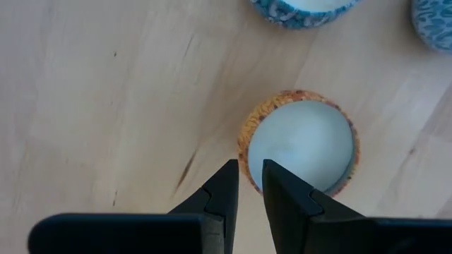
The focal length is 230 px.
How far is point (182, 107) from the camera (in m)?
0.140
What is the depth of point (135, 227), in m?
0.035
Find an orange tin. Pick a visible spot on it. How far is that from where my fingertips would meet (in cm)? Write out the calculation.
Where the fingertips would meet: pixel (249, 169), depth: about 11.0 cm
Orange tin: pixel (300, 140), depth: about 11.3 cm
Ahead = object depth - fingertip depth = 11.3 - 11.0 = 0.3 cm
Right of the fingertips: about 2.6 cm
Down from the fingertips: about -1.3 cm
Straight-line distance = sqrt(ahead^2 + right^2 + down^2) = sqrt(0.3^2 + 2.6^2 + (-1.3)^2) = 2.9 cm
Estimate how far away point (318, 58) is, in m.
0.137
